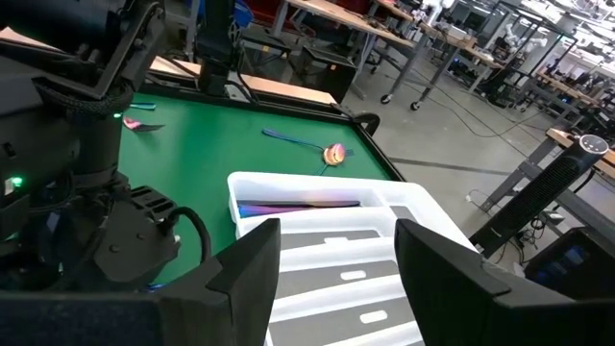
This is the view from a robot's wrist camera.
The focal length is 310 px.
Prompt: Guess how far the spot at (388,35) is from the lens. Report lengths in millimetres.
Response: I'd say 3383 millimetres.

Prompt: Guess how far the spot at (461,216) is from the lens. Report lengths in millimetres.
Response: I'd say 2541 millimetres.

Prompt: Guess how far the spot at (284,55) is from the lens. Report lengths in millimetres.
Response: I'd say 2642 millimetres.

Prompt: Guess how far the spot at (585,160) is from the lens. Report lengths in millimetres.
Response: I'd say 1416 millimetres.

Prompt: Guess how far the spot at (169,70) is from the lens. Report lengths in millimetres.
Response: I'd say 649 millimetres.

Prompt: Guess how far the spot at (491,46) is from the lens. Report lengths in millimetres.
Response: I'd say 4753 millimetres.

